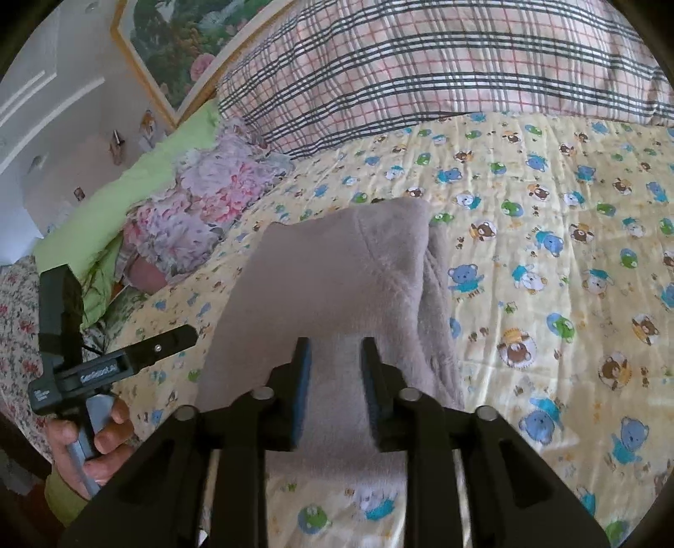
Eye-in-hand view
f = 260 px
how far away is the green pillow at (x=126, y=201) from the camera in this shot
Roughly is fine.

42 centimetres

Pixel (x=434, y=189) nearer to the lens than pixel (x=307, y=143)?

yes

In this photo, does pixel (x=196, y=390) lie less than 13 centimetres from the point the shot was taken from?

no

